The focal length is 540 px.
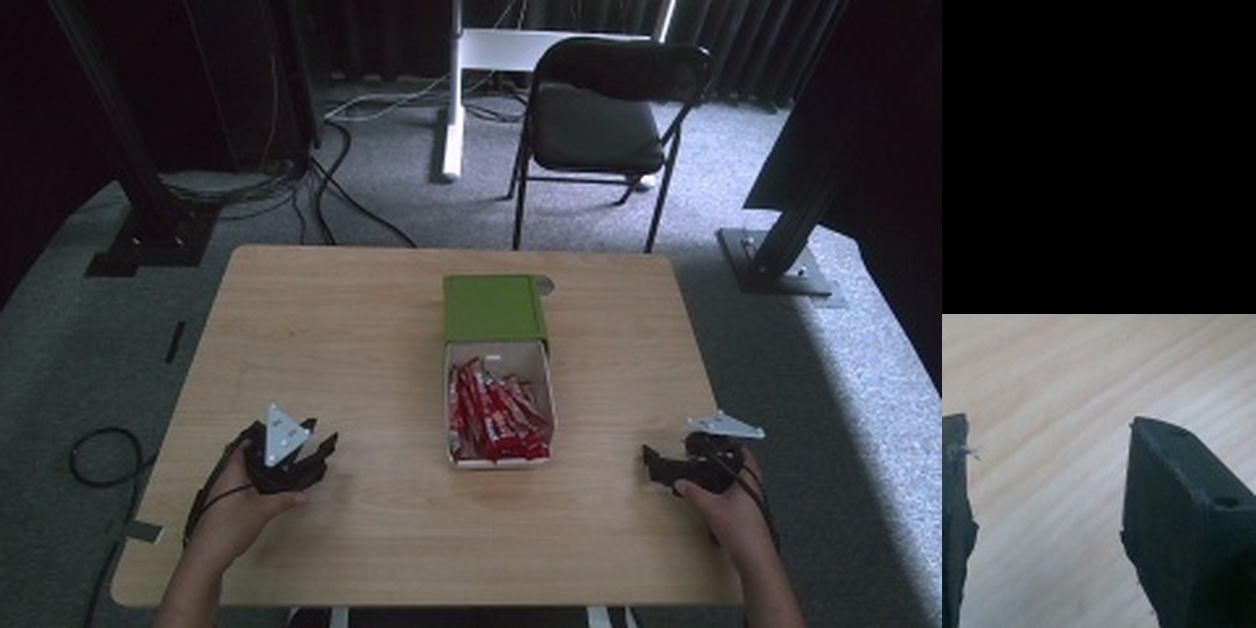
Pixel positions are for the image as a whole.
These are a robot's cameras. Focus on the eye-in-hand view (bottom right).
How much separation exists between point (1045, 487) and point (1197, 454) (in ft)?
0.28

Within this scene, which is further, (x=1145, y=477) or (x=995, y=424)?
(x=995, y=424)

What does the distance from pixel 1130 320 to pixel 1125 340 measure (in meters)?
0.01

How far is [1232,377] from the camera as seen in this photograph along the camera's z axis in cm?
19.9

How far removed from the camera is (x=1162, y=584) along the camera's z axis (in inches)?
3.65

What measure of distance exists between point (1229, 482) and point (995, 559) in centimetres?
9.2

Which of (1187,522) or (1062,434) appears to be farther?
(1062,434)

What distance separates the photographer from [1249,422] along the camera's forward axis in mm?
188

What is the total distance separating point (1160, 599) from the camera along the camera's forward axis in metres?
0.10

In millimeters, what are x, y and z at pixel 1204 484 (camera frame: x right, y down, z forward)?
(15, 2, 84)

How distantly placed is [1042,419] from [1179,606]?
113 millimetres

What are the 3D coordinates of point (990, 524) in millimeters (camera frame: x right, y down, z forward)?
(-34, 17, 166)

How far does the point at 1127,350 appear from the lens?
0.21 metres

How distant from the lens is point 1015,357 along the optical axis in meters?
0.20

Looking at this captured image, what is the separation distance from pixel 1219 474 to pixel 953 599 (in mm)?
46

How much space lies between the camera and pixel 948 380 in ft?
0.65

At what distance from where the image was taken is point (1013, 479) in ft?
0.57

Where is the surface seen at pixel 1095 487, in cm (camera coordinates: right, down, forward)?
(-0.2, 0.5, 17.2)

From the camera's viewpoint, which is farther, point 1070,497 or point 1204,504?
point 1070,497

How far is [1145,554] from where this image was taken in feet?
0.33

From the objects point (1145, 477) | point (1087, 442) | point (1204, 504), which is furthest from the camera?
point (1087, 442)

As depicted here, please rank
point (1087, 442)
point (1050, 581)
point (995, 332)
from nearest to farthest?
point (1050, 581), point (1087, 442), point (995, 332)

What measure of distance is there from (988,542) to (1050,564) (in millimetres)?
21
